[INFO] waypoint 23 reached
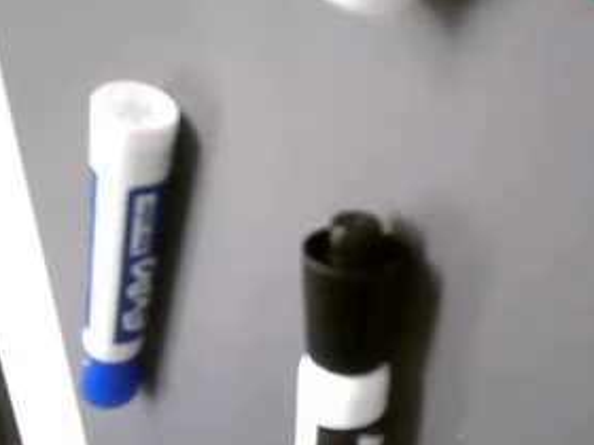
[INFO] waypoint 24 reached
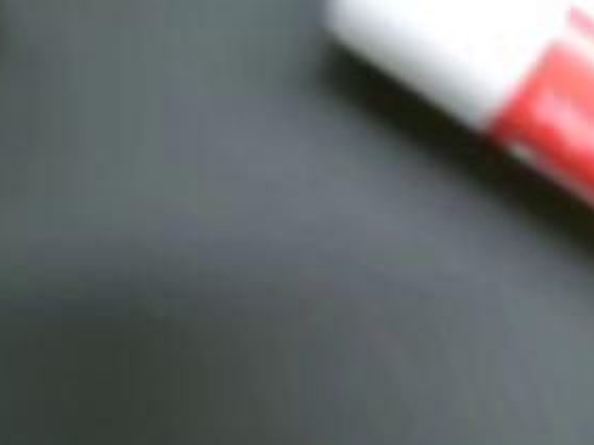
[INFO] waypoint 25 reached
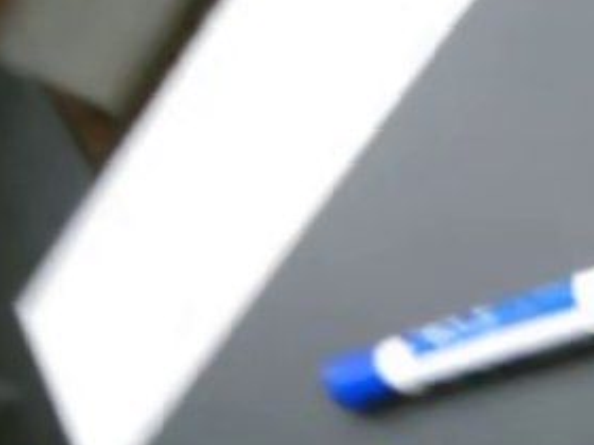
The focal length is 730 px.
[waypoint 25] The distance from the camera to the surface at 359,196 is 0.30 metres.
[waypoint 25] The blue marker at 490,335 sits 0.23 metres from the camera.
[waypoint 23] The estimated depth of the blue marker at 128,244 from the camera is 0.20 metres.
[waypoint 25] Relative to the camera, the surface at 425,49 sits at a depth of 0.29 metres.
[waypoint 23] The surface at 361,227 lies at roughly 0.12 metres from the camera.
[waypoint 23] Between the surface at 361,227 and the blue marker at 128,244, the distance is 0.10 metres.
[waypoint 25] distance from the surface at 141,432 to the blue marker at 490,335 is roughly 0.21 metres
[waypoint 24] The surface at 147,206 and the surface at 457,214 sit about 0.04 metres from each other.
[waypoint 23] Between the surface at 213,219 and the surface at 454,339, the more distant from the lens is the surface at 213,219.
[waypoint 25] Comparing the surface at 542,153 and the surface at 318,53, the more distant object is the surface at 318,53.
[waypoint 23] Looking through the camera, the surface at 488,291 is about 0.11 metres away.
